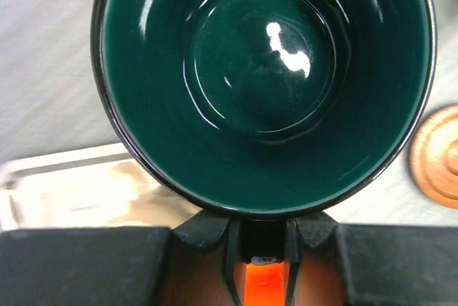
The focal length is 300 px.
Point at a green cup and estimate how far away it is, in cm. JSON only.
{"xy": [265, 73], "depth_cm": 14.5}
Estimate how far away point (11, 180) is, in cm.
32.5
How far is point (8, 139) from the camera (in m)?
0.325
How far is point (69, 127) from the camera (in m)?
0.322
